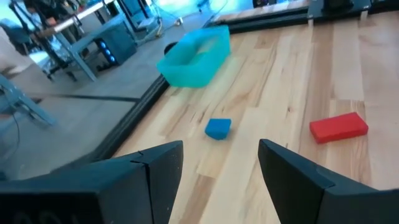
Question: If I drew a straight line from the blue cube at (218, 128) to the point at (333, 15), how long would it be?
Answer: About 1.4ft.

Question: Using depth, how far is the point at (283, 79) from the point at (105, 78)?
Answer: About 10.9ft.

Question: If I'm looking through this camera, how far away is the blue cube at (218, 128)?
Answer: About 1.1ft.

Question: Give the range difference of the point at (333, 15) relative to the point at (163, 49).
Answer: About -9.4ft.

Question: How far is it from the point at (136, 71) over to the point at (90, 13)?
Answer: About 4.8ft.

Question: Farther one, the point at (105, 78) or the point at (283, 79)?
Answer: The point at (105, 78).

